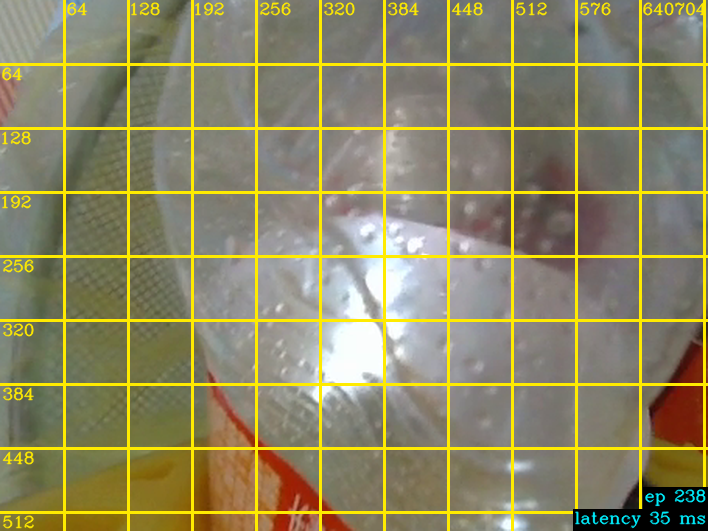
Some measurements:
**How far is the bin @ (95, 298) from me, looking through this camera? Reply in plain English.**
21.4 cm, roughly.

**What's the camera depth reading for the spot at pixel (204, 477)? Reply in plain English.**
Maybe 8.0 cm.

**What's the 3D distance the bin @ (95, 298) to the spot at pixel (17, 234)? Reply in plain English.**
approx 3.2 cm

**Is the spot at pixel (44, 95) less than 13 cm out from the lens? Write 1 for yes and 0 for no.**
0

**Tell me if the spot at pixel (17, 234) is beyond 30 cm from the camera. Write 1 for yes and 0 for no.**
0

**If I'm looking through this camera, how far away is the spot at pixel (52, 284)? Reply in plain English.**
20.5 cm, roughly.

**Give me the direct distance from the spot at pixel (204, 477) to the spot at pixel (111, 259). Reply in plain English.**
approx 15.5 cm

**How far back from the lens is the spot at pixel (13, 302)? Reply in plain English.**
Around 20.4 cm.

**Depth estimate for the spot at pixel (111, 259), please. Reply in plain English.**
21.7 cm or so.

